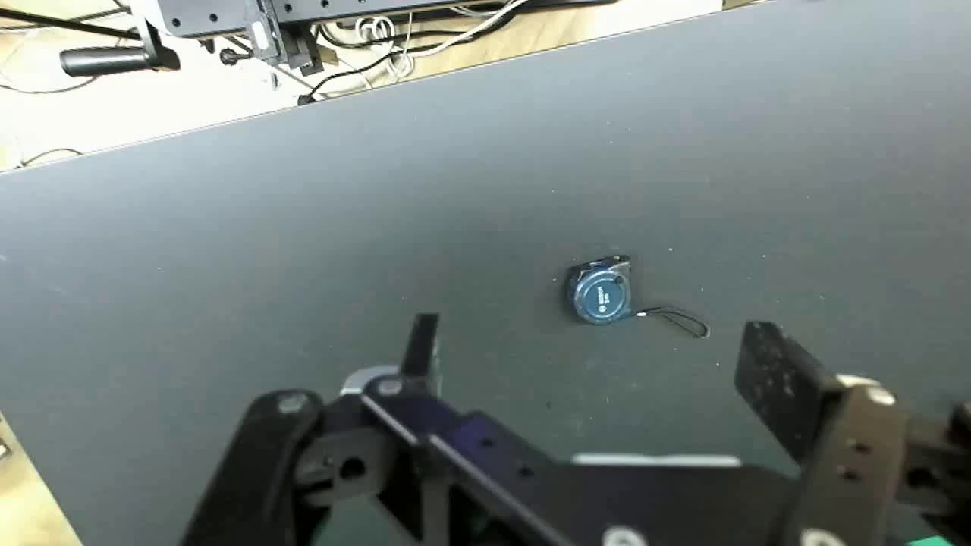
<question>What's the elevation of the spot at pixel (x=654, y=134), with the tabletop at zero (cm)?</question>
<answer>It's 0.0cm up.</answer>
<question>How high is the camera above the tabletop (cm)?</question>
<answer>The camera is at 51.9cm.</answer>
